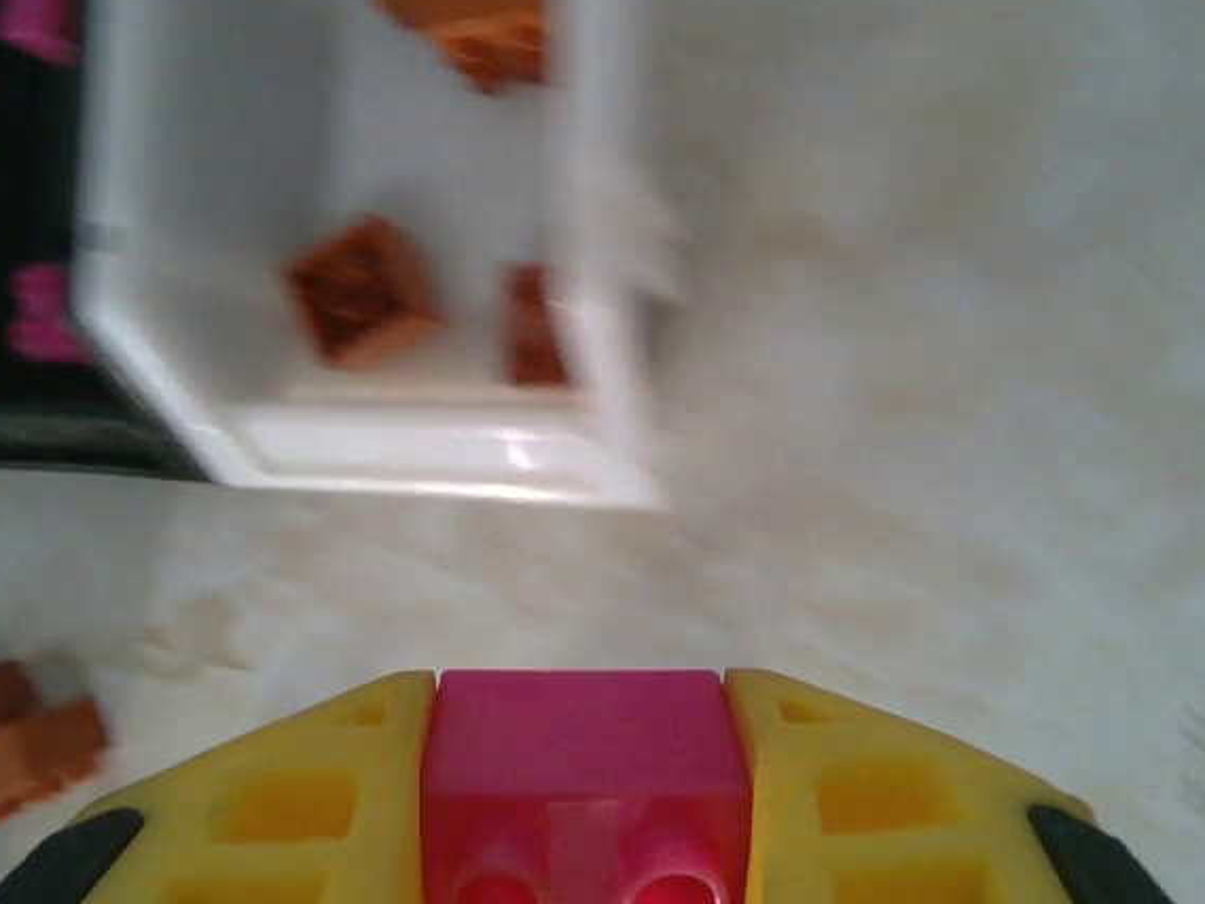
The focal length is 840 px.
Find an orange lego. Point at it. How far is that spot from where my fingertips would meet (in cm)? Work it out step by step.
Where the fingertips would meet: pixel (556, 719), depth ≈ 9.3 cm
Orange lego: pixel (365, 299), depth ≈ 22.3 cm
Forward = object depth − fingertip depth = 22.3 − 9.3 = 13.0 cm
Right of the fingertips ≈ -5.0 cm
Down from the fingertips ≈ -6.3 cm
Distance = √(forward² + right² + down²) = √(13.0² + (-5.0)² + (-6.3)²) = 15.3 cm
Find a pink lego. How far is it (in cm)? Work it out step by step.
Position in the image: (577, 786)
Edge pixels: (422, 787), (750, 787)
Span in the image = 750 − 422 = 328 px
Actual span ≈ 2.7 cm
Depth = focal length × actual span / span in the image = 840 × 2.7 / 328 = 6.9 cm
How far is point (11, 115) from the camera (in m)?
0.28
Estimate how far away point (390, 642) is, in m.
0.24
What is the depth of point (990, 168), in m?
0.20
